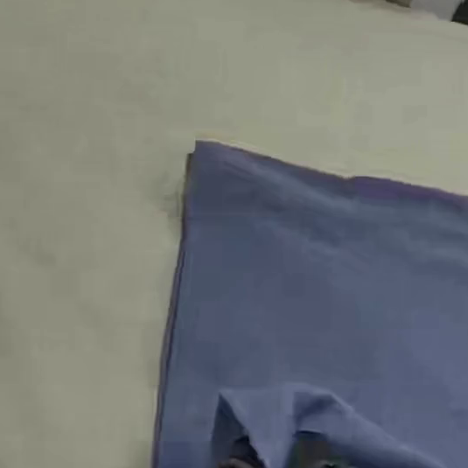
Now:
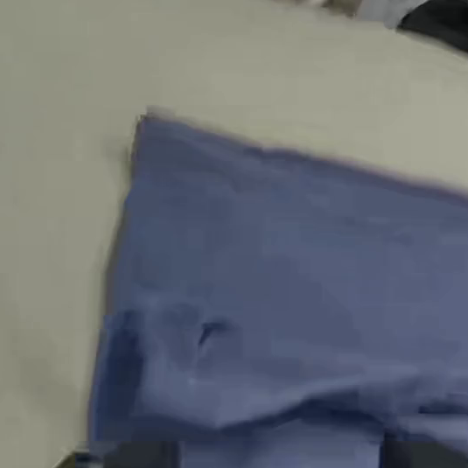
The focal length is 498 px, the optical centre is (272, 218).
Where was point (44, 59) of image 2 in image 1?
[77, 83]
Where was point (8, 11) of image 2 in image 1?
[36, 30]
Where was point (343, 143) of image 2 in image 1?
[421, 162]
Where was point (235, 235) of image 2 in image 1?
[312, 298]
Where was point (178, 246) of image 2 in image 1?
[245, 318]
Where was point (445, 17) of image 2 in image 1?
out of view
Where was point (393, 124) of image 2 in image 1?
out of view
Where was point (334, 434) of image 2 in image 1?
out of view
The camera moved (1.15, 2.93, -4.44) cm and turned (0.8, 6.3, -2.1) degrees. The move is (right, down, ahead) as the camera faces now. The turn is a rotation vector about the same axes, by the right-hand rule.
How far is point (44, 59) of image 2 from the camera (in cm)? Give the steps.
In image 1: (77, 83)
Lens distortion: too large to triangulate
Depth by eye ≈ 34.4 cm
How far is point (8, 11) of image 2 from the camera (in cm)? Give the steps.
In image 1: (36, 30)
Lens distortion: too large to triangulate
Depth by eye ≈ 38.7 cm
